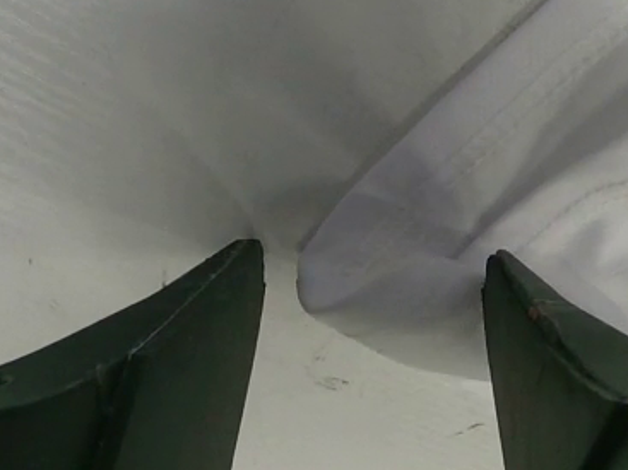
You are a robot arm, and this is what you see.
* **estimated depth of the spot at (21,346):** 17.6 centimetres
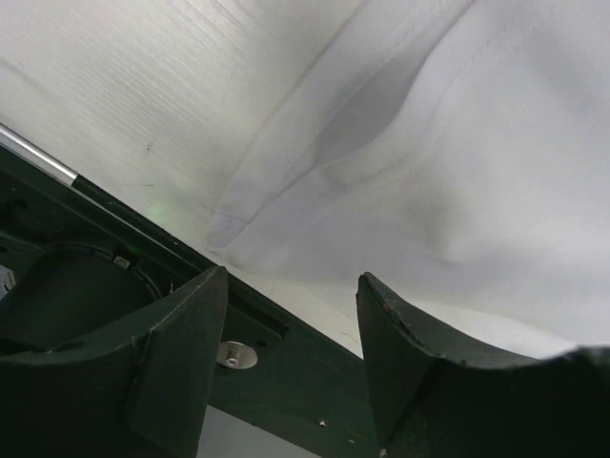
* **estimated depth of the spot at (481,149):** 13.8 centimetres
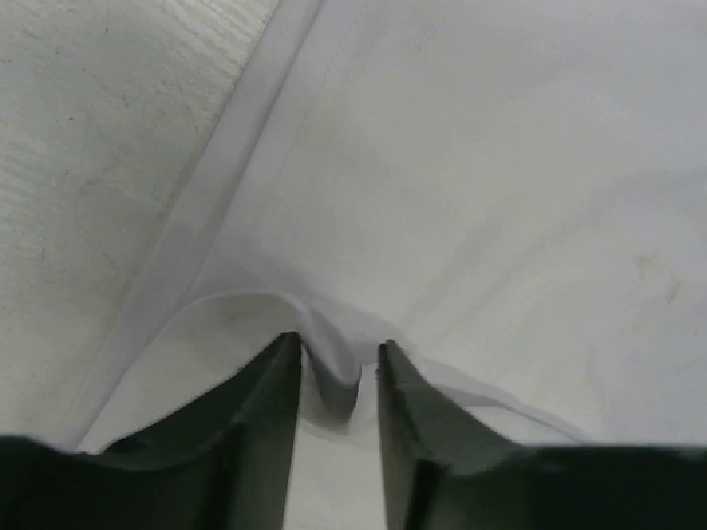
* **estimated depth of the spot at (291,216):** 18.0 centimetres
